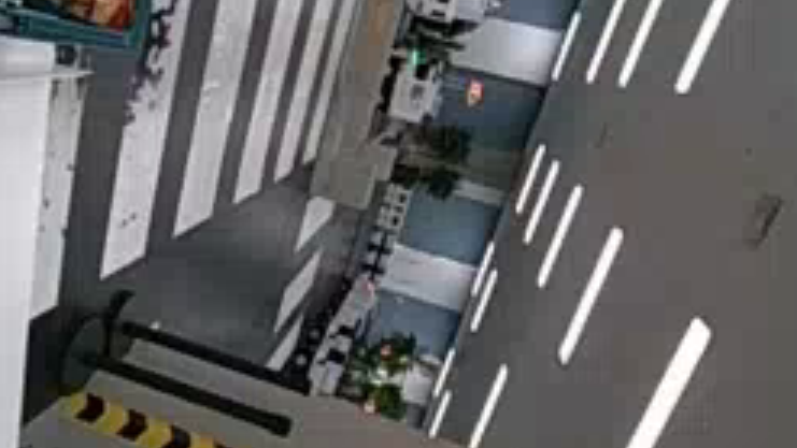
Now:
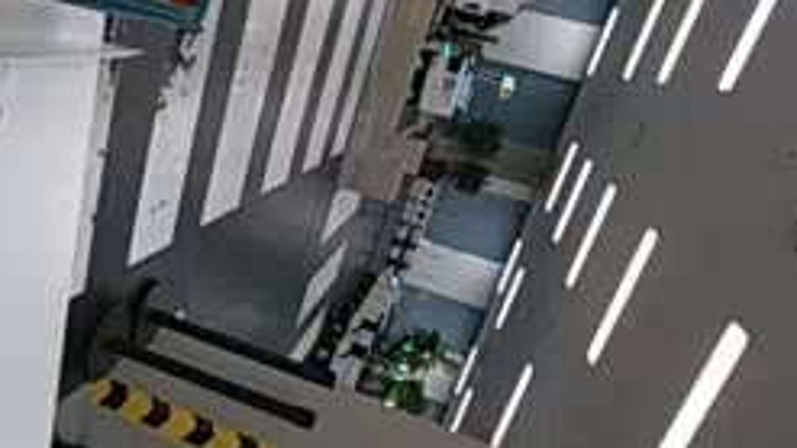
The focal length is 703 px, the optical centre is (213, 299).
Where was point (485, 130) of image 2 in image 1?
[455, 135]
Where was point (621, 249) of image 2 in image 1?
[589, 249]
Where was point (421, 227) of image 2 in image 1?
[395, 232]
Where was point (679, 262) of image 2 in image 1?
[645, 260]
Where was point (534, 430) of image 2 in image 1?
[508, 431]
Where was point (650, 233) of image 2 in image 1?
[615, 232]
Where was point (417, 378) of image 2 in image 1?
[396, 382]
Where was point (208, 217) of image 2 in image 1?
[180, 228]
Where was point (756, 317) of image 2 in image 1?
[719, 312]
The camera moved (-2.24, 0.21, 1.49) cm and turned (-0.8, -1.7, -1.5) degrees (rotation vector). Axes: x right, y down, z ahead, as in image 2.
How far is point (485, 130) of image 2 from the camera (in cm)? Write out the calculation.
Same point in image 1: (455, 135)
Lens distortion: small
With the camera's turn undone = (455, 135) rotated by (0.8, 1.7, 1.5) degrees = (484, 130)
Shift in x = 484 − 485 = -1 px, too small to triangulate
Depth ≈ 1400.0 cm
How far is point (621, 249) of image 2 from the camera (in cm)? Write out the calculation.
Same point in image 1: (589, 249)
Lens distortion: small
With the camera's turn undone = (589, 249) rotated by (0.8, 1.7, 1.5) degrees = (618, 249)
Shift in x = 618 − 621 = -3 px, too small to triangulate
Depth ≈ 655.7 cm
